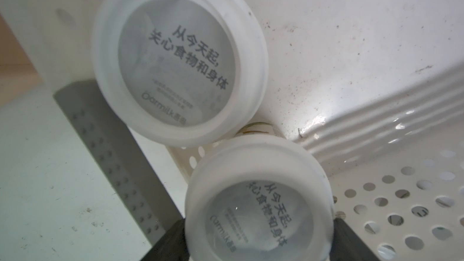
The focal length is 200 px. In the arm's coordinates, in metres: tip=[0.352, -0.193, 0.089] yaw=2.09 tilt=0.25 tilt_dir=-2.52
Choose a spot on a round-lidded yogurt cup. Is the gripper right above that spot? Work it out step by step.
Round-lidded yogurt cup: pixel (258, 214)
Spot straight below the gripper: (261, 228)
Error right in the image ≈ -0.001 m
Error up in the image ≈ 0.012 m
Image right, in the arm's axes = (cos(yaw), sin(yaw)) = (cos(2.09), sin(2.09)) = (-0.496, 0.868)
Image up, in the arm's axes = (-sin(yaw), cos(yaw)) = (-0.868, -0.496)
Move = error right × image right + error up × image up = -0.001 × (-0.496, 0.868) + 0.012 × (-0.868, -0.496) = (-0.010, -0.007) m
Target = tip + move = (0.352, -0.193) + (-0.010, -0.007) = (0.342, -0.200) m
Length of the move = √((-0.010)² + (-0.007)²) = 0.012 m
Lined up (within 0.02 m)? 0.012 < 0.02, so yes
